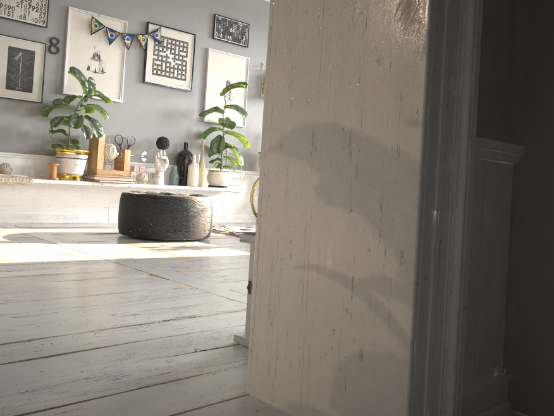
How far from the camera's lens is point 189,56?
19.0 ft

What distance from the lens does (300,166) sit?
1.18 meters

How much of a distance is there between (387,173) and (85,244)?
3.00m

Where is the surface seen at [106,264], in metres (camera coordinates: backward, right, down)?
(-2.93, -0.89, 0.29)

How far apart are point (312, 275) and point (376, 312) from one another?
0.17m

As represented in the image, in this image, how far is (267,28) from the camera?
652 cm

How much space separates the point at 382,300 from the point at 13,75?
14.8 ft

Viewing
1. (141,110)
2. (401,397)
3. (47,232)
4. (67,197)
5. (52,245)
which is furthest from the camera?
(141,110)

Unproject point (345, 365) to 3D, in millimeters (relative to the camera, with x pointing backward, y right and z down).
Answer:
(-1090, 130, 297)

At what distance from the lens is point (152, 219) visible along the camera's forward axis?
4.05 metres

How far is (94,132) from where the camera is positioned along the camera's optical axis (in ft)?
15.7

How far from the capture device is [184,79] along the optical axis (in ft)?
18.9

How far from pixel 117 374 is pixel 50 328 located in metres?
0.46

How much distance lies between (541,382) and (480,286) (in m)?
0.25

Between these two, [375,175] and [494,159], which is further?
[494,159]

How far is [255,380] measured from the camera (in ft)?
4.19

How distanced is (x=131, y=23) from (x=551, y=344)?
5.01 meters

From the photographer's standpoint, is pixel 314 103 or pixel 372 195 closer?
pixel 372 195

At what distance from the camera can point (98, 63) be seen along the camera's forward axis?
16.8 feet

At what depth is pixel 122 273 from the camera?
8.86 feet

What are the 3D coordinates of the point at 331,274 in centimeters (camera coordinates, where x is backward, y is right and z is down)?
(-112, 11, 13)

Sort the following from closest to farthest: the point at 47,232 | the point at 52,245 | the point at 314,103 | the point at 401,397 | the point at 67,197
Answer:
the point at 401,397 → the point at 314,103 → the point at 52,245 → the point at 47,232 → the point at 67,197

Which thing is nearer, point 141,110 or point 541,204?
point 541,204
